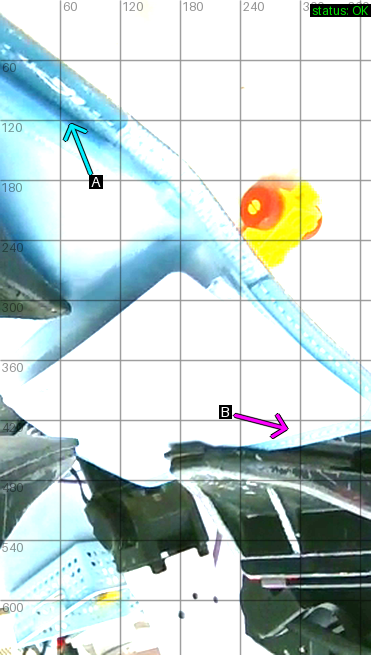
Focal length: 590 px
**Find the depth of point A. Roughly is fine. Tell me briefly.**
It's about 4in away.

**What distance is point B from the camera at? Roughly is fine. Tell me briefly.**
Somewhere near 6in.

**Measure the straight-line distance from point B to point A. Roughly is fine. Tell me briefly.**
That's roughly 4in.

